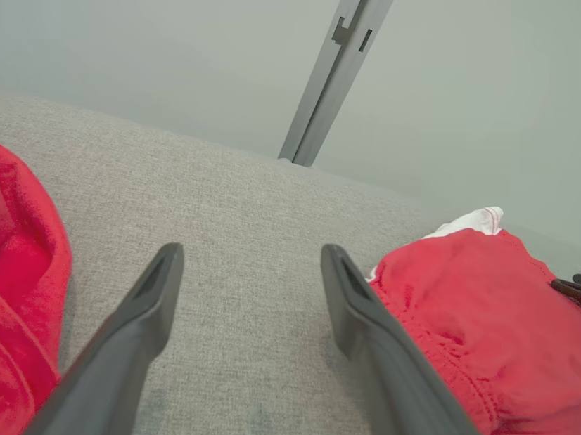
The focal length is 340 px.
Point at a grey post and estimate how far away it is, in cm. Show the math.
Location: (333, 72)
Edges: (314, 65), (352, 83)
Size in pixels = √((352 − 314)² + (83 − 65)²) = 42 px
Physical size ≈ 7.7 cm
Distance = focal length × physical size ÷ size in pixels = 340 × 7.7 ÷ 42 = 62.3 cm
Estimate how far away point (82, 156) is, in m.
0.26
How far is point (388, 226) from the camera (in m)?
0.32
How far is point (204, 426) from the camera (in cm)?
14.3
